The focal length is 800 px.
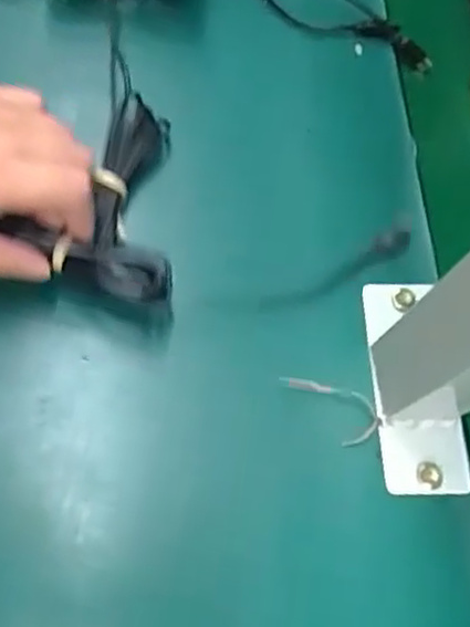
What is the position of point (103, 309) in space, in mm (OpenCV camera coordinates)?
(-66, -3, 402)

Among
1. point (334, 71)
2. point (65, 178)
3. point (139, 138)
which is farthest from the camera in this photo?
point (334, 71)

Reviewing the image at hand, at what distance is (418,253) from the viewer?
0.41 m

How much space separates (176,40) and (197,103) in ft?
0.13

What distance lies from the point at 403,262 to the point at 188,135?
0.546ft

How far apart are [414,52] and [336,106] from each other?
6.1 centimetres

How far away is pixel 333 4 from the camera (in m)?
0.46

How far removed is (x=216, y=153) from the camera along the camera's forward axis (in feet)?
1.64

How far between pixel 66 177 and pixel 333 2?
8.77 inches

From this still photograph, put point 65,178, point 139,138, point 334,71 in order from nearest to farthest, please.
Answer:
point 65,178, point 139,138, point 334,71

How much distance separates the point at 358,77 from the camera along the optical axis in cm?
45.7

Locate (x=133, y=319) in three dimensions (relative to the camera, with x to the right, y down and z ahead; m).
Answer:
(-0.052, 0.002, 0.405)

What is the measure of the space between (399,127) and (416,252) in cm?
9.4

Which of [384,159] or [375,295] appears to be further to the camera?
[384,159]

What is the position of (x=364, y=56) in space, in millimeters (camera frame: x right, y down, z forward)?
(74, -147, 454)

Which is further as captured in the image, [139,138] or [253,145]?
[253,145]

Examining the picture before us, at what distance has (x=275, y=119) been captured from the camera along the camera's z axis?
1.582 feet

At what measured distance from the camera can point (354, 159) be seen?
19.05 inches

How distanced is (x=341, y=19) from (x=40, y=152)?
226 millimetres

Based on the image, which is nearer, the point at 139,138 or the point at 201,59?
the point at 139,138

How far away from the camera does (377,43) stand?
462mm

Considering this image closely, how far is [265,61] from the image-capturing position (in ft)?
1.52

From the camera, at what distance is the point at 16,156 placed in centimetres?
31.4
